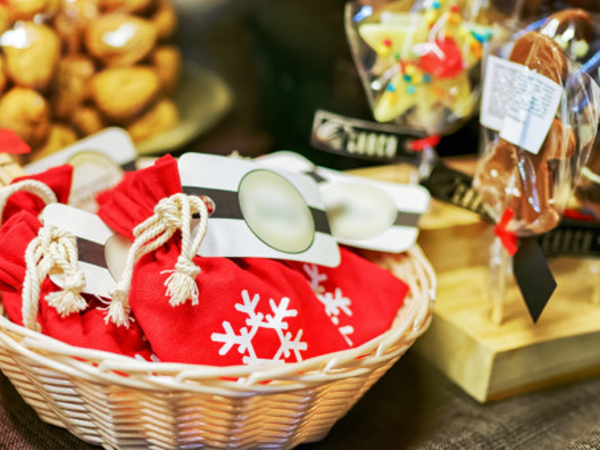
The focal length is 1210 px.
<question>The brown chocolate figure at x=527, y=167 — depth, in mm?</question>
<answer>around 653 mm</answer>
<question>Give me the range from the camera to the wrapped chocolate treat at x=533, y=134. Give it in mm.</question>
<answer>around 643 mm</answer>
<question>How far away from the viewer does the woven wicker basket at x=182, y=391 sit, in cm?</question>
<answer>around 54.3 cm</answer>
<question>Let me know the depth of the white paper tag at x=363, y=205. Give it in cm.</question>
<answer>around 70.8 cm</answer>
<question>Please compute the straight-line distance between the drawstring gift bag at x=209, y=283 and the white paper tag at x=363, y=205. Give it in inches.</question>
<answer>around 6.2 in</answer>
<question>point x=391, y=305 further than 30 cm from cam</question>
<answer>yes</answer>
